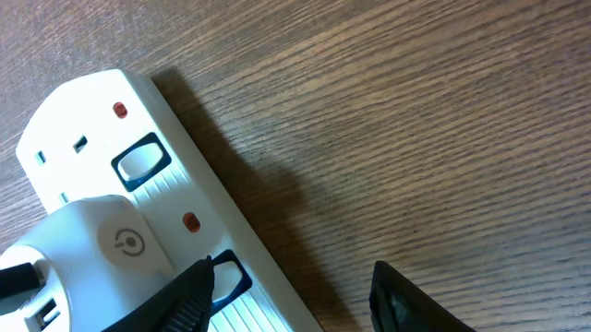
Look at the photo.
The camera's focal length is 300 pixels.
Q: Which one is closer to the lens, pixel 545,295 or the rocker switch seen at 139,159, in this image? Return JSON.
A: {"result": "pixel 545,295"}
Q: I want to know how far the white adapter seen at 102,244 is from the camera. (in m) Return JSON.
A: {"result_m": 0.086}
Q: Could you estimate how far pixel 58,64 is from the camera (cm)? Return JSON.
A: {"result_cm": 15.7}
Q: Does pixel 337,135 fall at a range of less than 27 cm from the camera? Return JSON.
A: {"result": true}
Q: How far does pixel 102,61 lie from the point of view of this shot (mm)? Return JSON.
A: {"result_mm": 147}
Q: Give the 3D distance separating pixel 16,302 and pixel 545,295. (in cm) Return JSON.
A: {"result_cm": 15.0}
